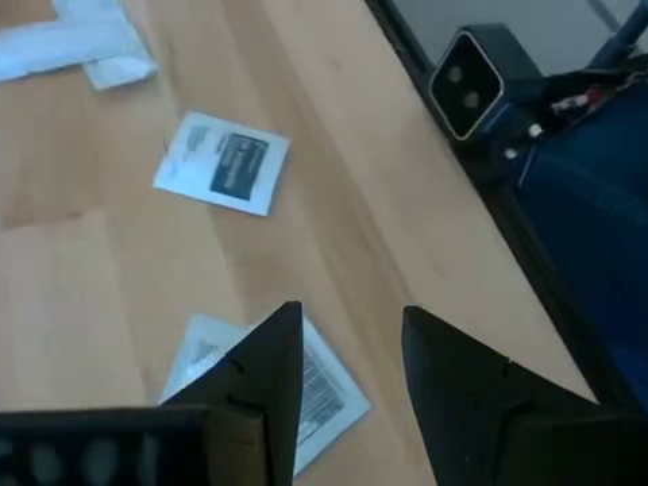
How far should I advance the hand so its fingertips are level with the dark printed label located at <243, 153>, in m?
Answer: 0.130 m.
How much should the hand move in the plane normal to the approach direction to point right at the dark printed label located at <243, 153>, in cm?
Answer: 4.9 cm to the left / 2.4 cm up.
